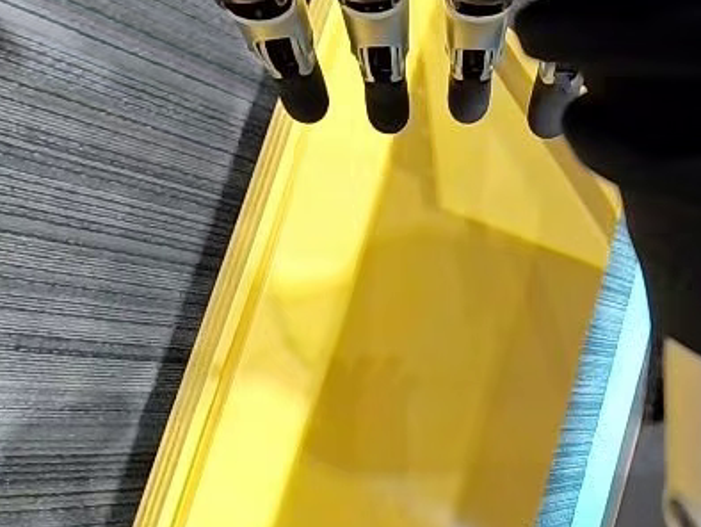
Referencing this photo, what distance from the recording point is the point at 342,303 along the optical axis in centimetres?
42.8

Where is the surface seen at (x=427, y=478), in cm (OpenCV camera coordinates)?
(7.1, 19.4, 50.9)

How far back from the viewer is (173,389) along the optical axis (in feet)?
1.902

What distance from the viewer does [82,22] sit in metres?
0.498

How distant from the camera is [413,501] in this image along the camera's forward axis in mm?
506

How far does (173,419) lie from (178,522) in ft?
0.212

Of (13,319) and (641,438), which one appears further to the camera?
(641,438)

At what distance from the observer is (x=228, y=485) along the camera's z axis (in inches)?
15.79

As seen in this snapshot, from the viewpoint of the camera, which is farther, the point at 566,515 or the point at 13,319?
the point at 566,515

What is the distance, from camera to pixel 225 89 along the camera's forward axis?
1.840 feet

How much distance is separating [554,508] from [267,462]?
1.927 ft

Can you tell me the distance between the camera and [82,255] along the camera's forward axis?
0.524 meters

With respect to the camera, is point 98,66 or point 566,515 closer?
point 98,66

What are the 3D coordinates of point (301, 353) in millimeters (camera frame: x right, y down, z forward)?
(-34, 65, 416)

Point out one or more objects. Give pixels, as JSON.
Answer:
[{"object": "yellow shelf", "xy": [374, 367]}]

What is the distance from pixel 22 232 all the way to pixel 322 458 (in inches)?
12.25

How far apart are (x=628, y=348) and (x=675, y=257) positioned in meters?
0.929

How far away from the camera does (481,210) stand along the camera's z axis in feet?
1.622
